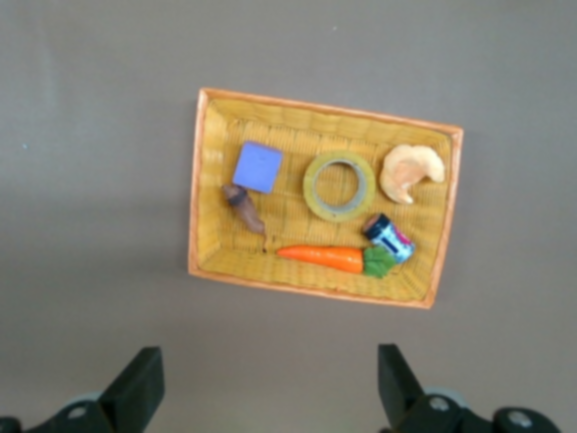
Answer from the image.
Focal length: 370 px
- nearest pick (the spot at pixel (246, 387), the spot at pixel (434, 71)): the spot at pixel (434, 71)
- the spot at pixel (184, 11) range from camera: 57.1 centimetres
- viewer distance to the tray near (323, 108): 52.4 centimetres
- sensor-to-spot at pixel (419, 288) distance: 59.0 centimetres
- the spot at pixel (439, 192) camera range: 56.0 centimetres
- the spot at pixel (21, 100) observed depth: 59.9 centimetres
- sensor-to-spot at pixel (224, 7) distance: 56.9 centimetres
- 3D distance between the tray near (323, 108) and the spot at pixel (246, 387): 50.6 centimetres
